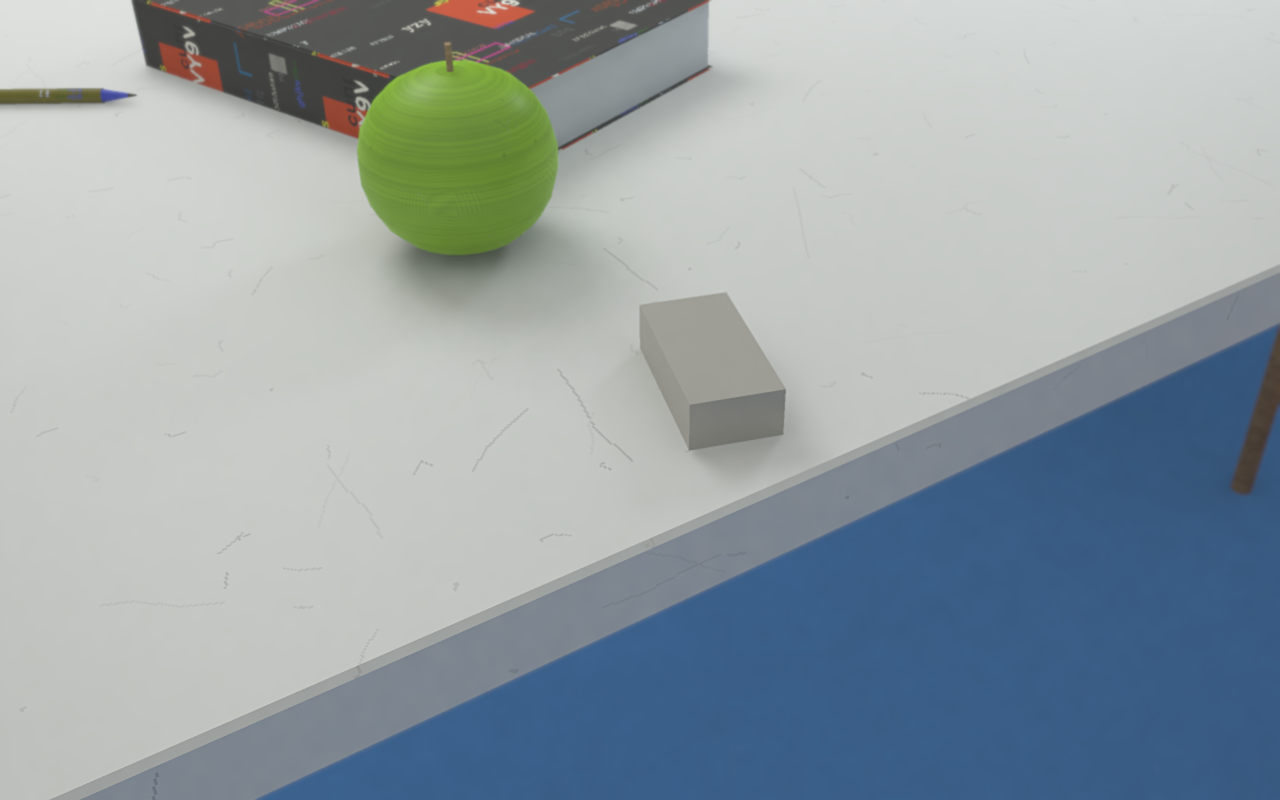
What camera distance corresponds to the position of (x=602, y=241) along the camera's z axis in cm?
53.3

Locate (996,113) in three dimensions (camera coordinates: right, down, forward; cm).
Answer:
(16.4, -13.2, 62.9)

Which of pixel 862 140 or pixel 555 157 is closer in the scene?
pixel 555 157

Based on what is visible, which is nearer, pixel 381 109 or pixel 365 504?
pixel 365 504

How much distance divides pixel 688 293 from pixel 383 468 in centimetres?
14.0

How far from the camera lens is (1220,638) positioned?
165.0cm

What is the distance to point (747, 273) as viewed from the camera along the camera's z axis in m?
0.511

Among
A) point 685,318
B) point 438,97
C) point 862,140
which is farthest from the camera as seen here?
point 862,140

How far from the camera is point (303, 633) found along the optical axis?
359mm

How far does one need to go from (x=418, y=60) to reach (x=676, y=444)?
0.259 metres

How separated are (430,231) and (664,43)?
201mm

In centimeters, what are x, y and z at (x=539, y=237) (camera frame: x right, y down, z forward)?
(-3.9, -6.4, 53.6)

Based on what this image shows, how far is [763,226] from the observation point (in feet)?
1.776

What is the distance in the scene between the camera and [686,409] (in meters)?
0.417

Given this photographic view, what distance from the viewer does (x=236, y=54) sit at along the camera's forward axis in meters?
0.640

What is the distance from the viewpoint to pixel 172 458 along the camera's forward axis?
42.2cm

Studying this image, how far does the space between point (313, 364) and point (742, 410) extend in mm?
150
